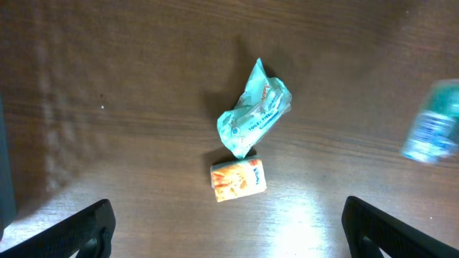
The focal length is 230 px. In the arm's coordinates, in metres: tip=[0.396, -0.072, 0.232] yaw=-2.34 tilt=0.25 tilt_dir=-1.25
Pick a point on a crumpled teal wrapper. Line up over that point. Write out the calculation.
Crumpled teal wrapper: at (255, 117)
Going straight down, the gripper lands at: (209, 114)
Gap right in the picture ≈ 0.057 m
Gap up in the picture ≈ 0.002 m
Picture right, in the arm's axes = (cos(yaw), sin(yaw)) = (cos(-2.34), sin(-2.34)) = (-0.696, -0.718)
Picture up, in the arm's axes = (-sin(yaw), cos(yaw)) = (0.718, -0.696)
Move = gap right · picture right + gap up · picture up = 0.057 · (-0.696, -0.718) + 0.002 · (0.718, -0.696) = (-0.038, -0.042) m
New position = tip + move = (0.396, -0.072) + (-0.038, -0.042) = (0.358, -0.114) m
Length of the move = √((-0.038)² + (-0.042)²) = 0.057 m
Lined up before the move (within 0.02 m)? 0.057 ≥ 0.02, so no
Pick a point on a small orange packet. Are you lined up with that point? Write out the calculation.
Small orange packet: at (238, 181)
Going straight down, the gripper lands at: (209, 114)
Gap right in the picture ≈ 0.039 m
Gap up in the picture ≈ -0.093 m
Picture right, in the arm's axes = (cos(yaw), sin(yaw)) = (cos(-2.34), sin(-2.34)) = (-0.696, -0.718)
Picture up, in the arm's axes = (-sin(yaw), cos(yaw)) = (0.718, -0.696)
Move = gap right · picture right + gap up · picture up = 0.039 · (-0.696, -0.718) + (-0.093) · (0.718, -0.696) = (-0.094, 0.037) m
New position = tip + move = (0.396, -0.072) + (-0.094, 0.037) = (0.302, -0.035) m
Length of the move = √((-0.094)² + 0.037²) = 0.101 m
Lined up (within 0.02 m)? 0.101 ≥ 0.02, so no
